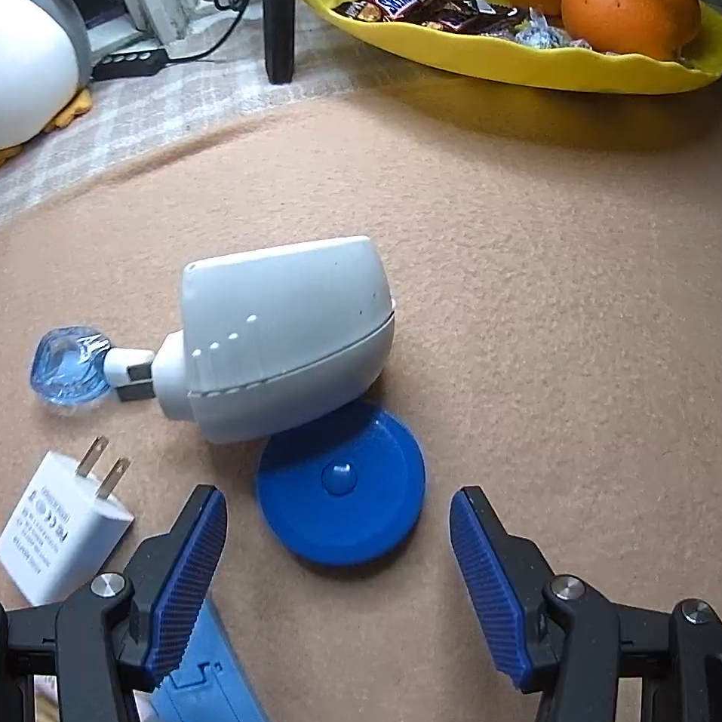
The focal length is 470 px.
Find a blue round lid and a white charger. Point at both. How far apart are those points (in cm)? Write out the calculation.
Blue round lid: pixel (340, 485), depth ≈ 13.2 cm
White charger: pixel (68, 523), depth ≈ 12.8 cm
Difference in the image plane ≈ 9.0 cm
Depth difference = 13.2 − 12.8 = 0.4 cm
Distance = √(difference in the image plane² + depth difference²) = √(9.0² + 0.4²) = 9.0 cm
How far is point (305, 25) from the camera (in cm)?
25.2
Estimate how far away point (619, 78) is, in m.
0.148
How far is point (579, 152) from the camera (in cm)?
18.2
